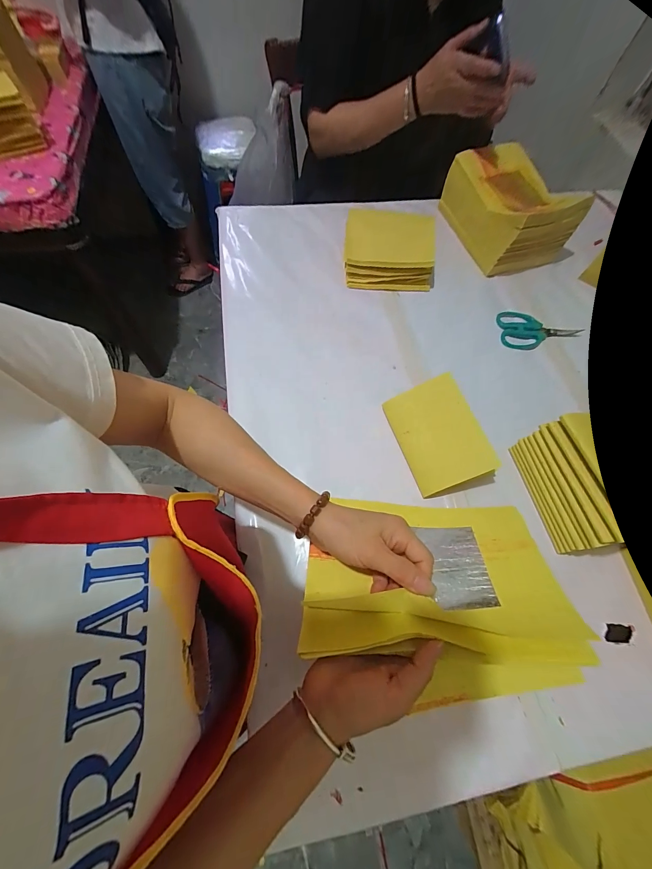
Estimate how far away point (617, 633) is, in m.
0.394
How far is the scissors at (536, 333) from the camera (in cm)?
59.5
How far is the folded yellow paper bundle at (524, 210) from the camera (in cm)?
65.4
